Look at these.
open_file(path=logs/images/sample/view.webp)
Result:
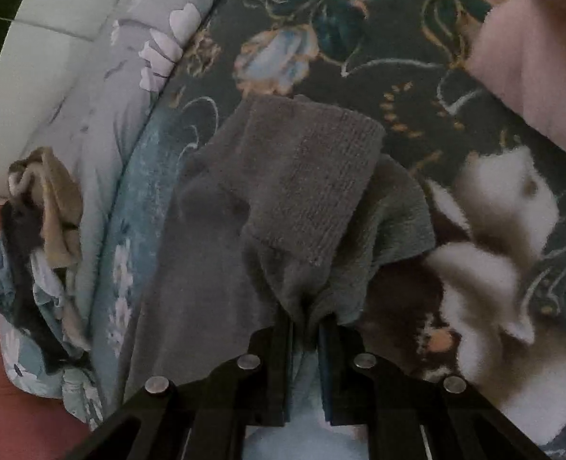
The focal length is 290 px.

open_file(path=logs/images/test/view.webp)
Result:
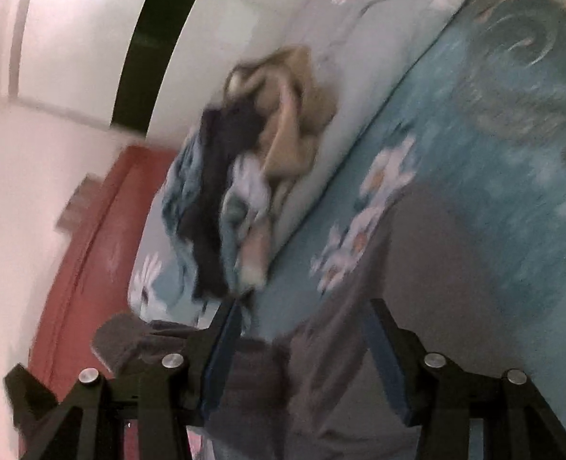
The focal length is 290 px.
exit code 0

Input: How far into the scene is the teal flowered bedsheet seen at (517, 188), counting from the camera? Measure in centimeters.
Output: 16.2
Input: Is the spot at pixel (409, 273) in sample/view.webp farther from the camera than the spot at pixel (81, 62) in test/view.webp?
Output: no
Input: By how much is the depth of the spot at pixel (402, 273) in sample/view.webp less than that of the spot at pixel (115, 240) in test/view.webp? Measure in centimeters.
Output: 95.7
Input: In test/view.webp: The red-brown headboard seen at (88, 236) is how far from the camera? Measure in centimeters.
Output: 104.6
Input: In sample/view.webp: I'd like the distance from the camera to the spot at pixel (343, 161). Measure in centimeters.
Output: 9.4
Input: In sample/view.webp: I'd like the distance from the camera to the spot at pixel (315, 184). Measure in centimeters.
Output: 9.6
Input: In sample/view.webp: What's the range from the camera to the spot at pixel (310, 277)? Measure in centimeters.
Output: 9.5
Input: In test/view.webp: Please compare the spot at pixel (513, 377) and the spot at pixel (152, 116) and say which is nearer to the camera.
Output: spot at pixel (513, 377)
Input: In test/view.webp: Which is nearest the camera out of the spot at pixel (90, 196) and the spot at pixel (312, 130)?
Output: spot at pixel (312, 130)
